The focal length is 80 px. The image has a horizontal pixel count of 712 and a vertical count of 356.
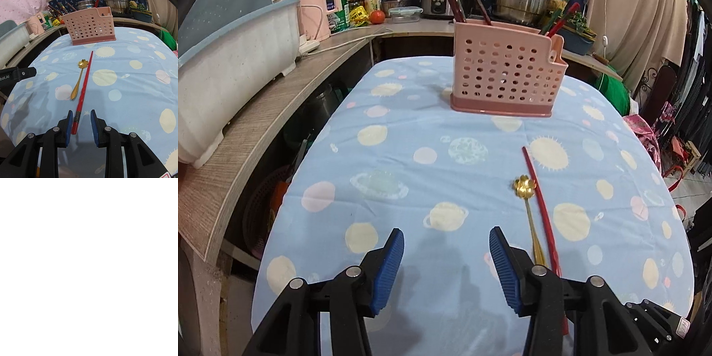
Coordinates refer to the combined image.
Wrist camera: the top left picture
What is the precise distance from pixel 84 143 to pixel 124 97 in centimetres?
10.2

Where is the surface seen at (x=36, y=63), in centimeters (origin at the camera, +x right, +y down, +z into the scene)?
(-23.1, -11.6, 31.4)

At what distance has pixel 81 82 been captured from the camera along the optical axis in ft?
0.61

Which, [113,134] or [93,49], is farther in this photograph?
[93,49]

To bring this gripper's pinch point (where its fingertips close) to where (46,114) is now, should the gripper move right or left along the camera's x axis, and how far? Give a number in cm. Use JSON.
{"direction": "left", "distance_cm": 7.6}

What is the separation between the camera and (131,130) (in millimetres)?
106

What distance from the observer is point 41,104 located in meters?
0.17

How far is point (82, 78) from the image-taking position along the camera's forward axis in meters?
0.19

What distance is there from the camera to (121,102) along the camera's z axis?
0.14 m

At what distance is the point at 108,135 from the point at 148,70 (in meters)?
0.18

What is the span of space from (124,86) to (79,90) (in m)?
0.09

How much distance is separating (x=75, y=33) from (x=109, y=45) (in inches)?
5.68

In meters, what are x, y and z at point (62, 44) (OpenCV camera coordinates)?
(-0.128, -0.230, 0.375)

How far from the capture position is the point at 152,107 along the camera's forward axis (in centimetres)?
11.7

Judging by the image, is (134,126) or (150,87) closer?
(134,126)

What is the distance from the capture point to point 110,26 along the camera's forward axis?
0.24 metres

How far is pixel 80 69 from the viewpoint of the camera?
21.4 cm

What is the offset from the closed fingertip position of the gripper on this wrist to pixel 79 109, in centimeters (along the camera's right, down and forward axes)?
(-0.6, -0.5, 1.4)

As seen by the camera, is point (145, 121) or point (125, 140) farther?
point (145, 121)

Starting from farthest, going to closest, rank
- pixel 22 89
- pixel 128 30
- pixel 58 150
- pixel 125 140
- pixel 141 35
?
pixel 128 30 > pixel 141 35 > pixel 22 89 > pixel 58 150 > pixel 125 140

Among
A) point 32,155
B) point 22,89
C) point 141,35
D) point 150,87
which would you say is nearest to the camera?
point 32,155

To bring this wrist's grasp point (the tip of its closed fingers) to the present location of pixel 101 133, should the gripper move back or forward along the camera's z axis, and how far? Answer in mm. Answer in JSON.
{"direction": "back", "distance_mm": 54}

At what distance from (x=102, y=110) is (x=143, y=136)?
84 millimetres

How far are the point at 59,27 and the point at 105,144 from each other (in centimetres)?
81.7

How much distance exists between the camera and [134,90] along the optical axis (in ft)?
0.48

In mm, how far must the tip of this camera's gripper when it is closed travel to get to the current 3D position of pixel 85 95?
45

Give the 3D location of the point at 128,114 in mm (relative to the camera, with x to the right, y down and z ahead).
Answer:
(65, 40, 122)
